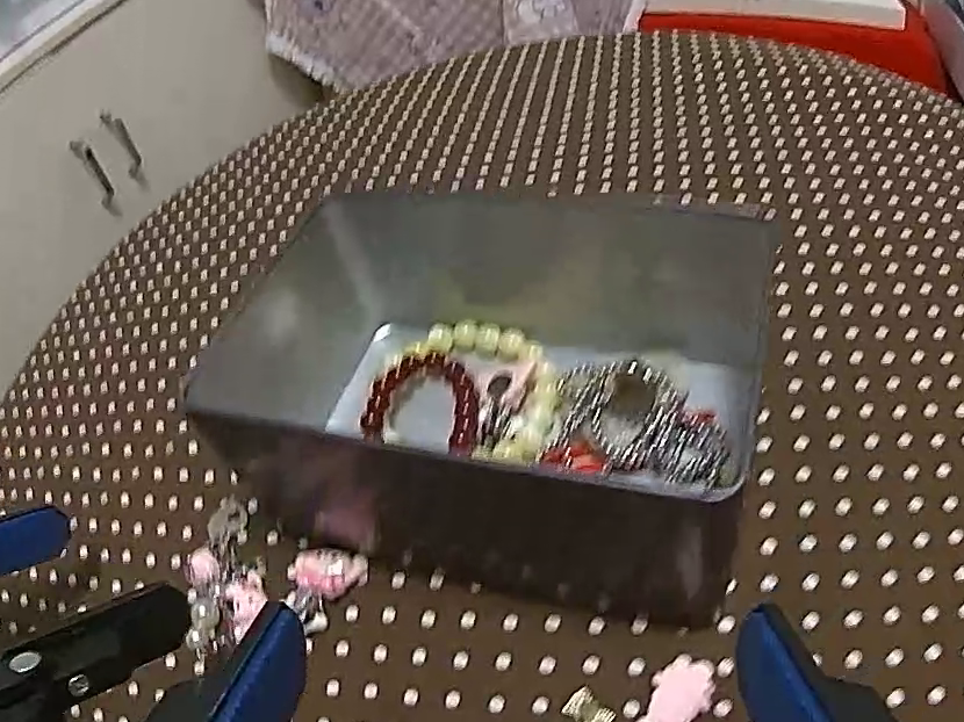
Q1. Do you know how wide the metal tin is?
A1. About 4.4 in

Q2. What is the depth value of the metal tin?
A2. About 8.3 in

